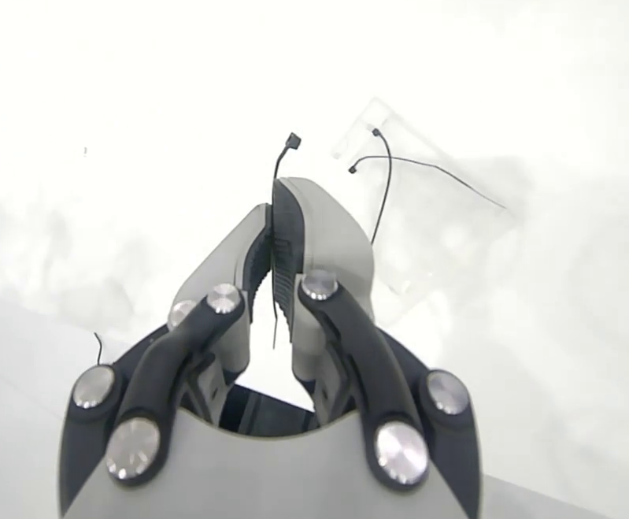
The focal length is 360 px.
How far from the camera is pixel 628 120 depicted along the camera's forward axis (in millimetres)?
178

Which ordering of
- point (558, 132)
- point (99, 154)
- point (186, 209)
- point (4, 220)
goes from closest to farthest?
point (558, 132), point (186, 209), point (99, 154), point (4, 220)

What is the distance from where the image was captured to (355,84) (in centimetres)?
21.7

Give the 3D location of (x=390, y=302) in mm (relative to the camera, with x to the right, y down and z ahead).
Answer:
(47, 25, 247)

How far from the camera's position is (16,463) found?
1.995 metres

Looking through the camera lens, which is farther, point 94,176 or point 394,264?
point 94,176

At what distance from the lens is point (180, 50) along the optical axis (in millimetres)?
261

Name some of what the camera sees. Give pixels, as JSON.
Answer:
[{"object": "clear plastic sheet", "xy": [438, 238]}, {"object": "thin black zip tie", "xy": [281, 157]}]

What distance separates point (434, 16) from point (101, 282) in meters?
0.390

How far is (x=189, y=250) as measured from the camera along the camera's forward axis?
12.10 inches

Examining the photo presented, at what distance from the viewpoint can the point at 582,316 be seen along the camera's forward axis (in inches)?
8.22

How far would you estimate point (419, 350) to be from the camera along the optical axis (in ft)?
0.811

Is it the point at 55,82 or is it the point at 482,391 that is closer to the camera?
the point at 482,391

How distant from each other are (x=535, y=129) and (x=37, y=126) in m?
0.488

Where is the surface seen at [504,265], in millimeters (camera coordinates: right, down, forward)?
(104, 0, 215)

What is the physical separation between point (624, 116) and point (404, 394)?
192 millimetres

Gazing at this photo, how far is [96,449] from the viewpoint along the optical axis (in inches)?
2.47

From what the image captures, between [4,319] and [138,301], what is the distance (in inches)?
87.38
